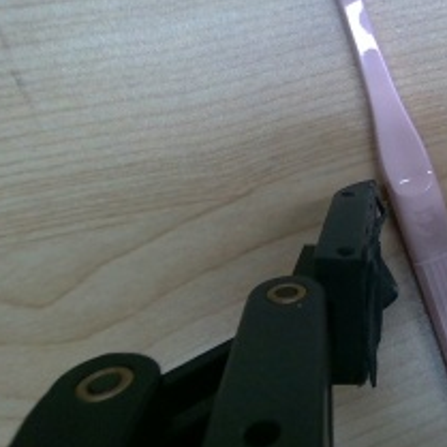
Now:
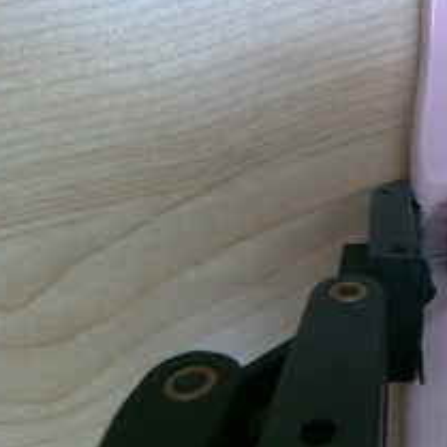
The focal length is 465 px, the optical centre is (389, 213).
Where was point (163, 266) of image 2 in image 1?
[182, 270]
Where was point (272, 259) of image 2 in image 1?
[281, 267]
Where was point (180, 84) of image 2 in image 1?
[212, 109]
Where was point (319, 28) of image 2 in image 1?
[334, 67]
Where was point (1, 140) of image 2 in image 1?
[50, 151]
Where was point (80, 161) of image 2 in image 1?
[117, 172]
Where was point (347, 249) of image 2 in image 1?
on the gripper
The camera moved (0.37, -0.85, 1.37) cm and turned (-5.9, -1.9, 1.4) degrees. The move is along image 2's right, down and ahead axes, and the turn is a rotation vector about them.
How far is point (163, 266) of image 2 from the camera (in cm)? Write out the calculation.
In image 1: (182, 270)
Lens distortion: small
With the camera's turn undone = (182, 270) rotated by (5.9, 1.9, -1.4) degrees = (203, 226)
Parallax in x = 203 - 163 = 40 px
Pixels from centre = 203 - 389 = -186 px
Depth = (focal length * move right - pixels from centre * move ahead) / parallax = (465 * 0.37 - (-186) * 1.37) / 40 = (172.05 - (-254.82)) / 40 = 426.87 / 40 = 10.7 cm
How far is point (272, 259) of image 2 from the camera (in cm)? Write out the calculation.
In image 1: (281, 267)
Lens distortion: small
With the camera's turn undone = (281, 267) rotated by (5.9, 1.9, -1.4) degrees = (299, 221)
Parallax in y = 221 - 259 = -38 px
Pixels from centre = 221 - 213 = 8 px
Depth = (focal length * move down - pixels from centre * move ahead) / parallax = (465 * (-0.85) - 8 * 1.37) / (-38) = (-395.25 - 10.96) / (-38) = -406.21 / (-38) = 10.7 cm
